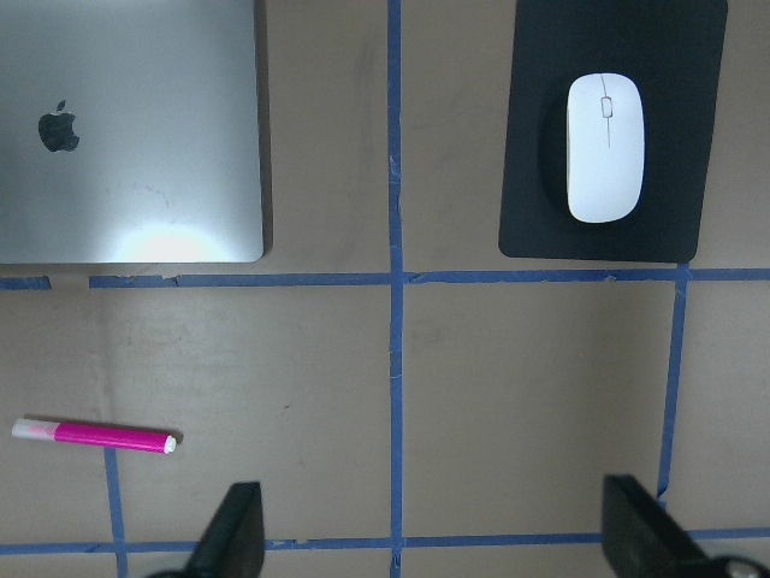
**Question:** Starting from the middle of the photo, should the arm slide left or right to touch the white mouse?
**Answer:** right

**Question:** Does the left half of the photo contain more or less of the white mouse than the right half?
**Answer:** less

